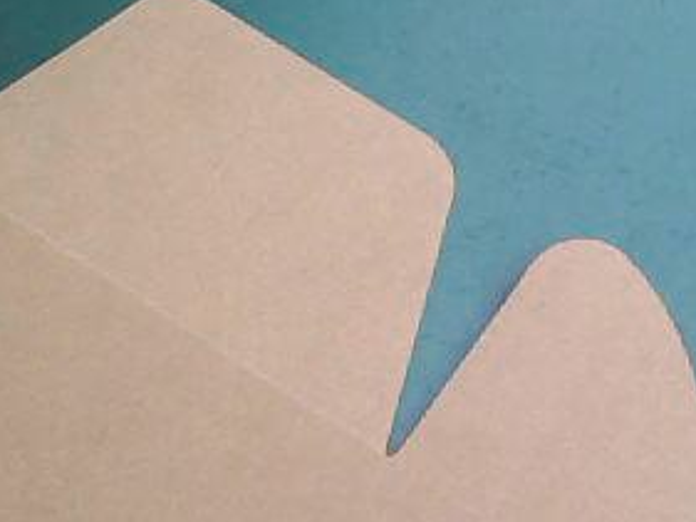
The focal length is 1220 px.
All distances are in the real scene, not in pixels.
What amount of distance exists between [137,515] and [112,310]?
2.54 inches

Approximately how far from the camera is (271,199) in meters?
0.396

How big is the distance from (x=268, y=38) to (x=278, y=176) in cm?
5.0

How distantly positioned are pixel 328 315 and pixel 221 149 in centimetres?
6.6

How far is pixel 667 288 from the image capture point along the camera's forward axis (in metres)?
0.393

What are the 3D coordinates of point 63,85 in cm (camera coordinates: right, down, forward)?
(-9.3, -5.7, 40.5)

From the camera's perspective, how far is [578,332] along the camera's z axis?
0.386 m

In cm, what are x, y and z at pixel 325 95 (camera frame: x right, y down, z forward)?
(-0.7, -5.5, 40.8)

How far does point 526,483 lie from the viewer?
1.217 feet

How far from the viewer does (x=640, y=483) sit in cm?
37.2

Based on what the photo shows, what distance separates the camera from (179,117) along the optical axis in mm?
403

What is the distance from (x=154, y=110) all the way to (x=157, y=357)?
0.083m

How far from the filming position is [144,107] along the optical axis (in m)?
0.404

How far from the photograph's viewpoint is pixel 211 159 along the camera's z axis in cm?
39.9

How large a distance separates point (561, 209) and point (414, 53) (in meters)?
0.072

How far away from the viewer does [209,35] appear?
0.413 metres

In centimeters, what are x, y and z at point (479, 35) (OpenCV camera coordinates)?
(4.5, -7.6, 41.7)

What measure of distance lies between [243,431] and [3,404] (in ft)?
0.238
